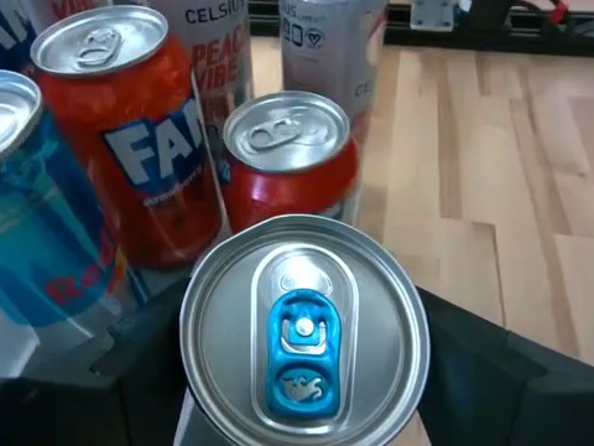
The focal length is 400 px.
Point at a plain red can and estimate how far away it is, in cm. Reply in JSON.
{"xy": [290, 156], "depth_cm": 16.0}
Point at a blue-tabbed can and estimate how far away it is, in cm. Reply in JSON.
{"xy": [305, 328], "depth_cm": 7.9}
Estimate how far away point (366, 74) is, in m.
0.219
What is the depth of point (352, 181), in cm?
17.2
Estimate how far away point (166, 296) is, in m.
0.092
